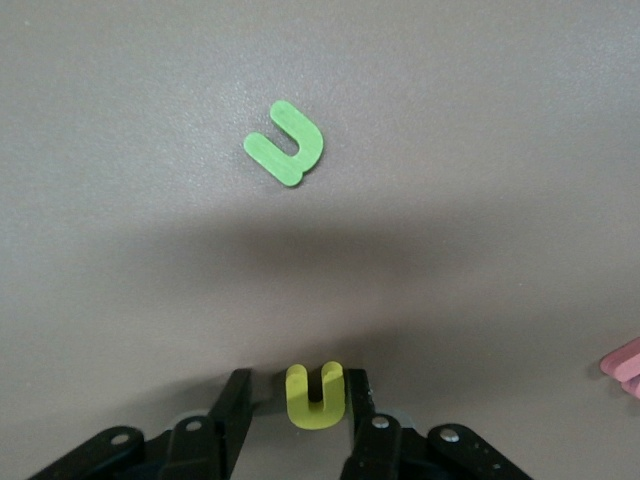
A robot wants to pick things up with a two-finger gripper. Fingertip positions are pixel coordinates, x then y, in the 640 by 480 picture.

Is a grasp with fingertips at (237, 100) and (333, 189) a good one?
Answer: Yes

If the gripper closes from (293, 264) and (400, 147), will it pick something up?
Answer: No

